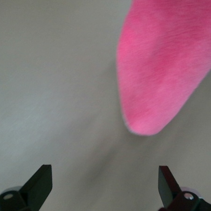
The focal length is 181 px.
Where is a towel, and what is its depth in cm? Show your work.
Position in the image: (172, 66)
Edge pixels: (130, 6), (210, 69)
Apparent span = sqrt((210 - 130)^2 + (69 - 6)^2) = 102 px
Real span: about 10.0 cm
Depth = focal length * real span / apparent span = 181 * 10.0 / 102 = 17.7 cm
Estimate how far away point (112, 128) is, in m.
0.373
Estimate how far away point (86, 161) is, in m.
0.350
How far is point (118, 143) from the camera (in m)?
0.371
